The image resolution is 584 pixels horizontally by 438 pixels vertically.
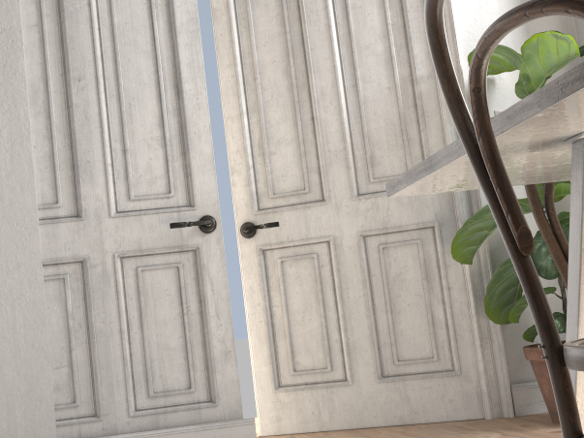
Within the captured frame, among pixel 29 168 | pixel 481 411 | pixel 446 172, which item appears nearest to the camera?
pixel 446 172

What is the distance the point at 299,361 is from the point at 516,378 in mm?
982

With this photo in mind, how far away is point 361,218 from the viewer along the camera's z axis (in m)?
4.06

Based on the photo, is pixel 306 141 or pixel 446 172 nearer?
pixel 446 172

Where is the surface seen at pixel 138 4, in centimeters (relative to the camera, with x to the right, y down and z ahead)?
(-70, -98, 387)

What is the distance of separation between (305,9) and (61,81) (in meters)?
1.25

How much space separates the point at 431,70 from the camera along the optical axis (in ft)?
13.3

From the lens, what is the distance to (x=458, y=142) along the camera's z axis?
1.42 meters

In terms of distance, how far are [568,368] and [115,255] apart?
9.18ft

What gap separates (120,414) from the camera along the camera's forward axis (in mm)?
3584

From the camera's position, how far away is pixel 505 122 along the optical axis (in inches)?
49.1

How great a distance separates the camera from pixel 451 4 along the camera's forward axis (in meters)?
4.05

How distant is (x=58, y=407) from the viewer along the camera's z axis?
3.55 metres

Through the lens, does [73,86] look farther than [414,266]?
No

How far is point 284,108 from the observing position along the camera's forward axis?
422cm

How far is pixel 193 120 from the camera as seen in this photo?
3.82 metres

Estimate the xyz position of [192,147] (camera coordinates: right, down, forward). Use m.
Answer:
(-0.44, -0.32, 3.80)

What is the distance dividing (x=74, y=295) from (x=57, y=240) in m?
0.24

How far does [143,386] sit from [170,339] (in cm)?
23

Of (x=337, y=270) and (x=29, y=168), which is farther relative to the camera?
(x=337, y=270)

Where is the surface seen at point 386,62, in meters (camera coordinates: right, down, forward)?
(0.45, -0.75, 4.13)

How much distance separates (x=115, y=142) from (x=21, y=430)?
1287 millimetres

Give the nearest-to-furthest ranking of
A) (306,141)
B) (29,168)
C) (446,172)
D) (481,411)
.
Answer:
(446,172)
(29,168)
(481,411)
(306,141)
